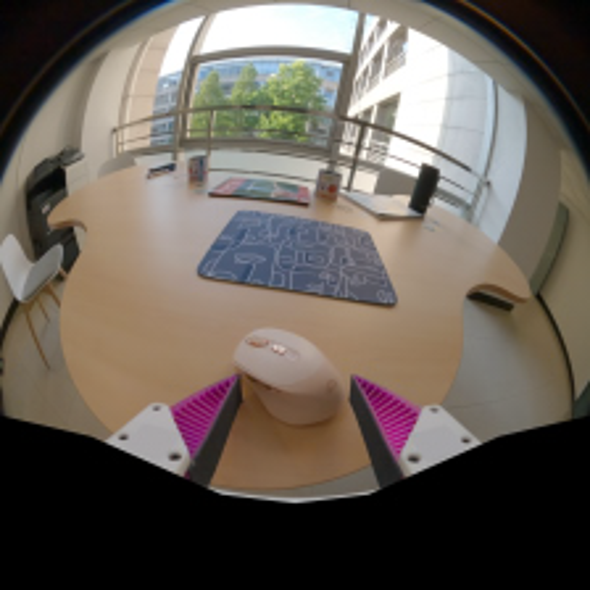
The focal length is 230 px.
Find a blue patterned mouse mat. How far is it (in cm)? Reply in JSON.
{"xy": [296, 256], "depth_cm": 37.3}
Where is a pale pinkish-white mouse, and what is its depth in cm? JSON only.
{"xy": [291, 372], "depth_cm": 17.8}
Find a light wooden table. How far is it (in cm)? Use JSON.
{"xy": [133, 304], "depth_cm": 24.6}
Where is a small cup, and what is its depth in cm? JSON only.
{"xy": [327, 183], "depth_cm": 60.5}
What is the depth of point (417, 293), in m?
0.356
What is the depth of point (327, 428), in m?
0.180
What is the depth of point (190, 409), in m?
0.102
